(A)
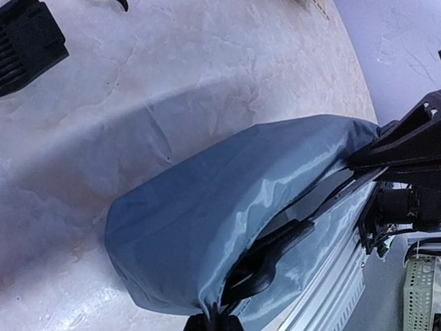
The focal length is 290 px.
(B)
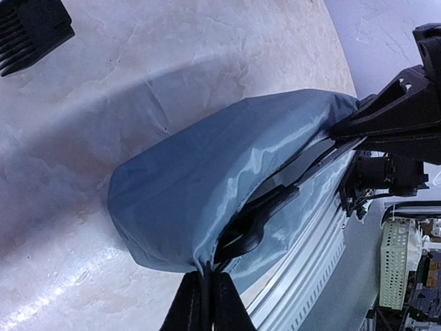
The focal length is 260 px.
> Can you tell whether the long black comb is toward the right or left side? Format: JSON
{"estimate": "left"}
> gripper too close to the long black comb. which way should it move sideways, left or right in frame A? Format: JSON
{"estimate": "right"}
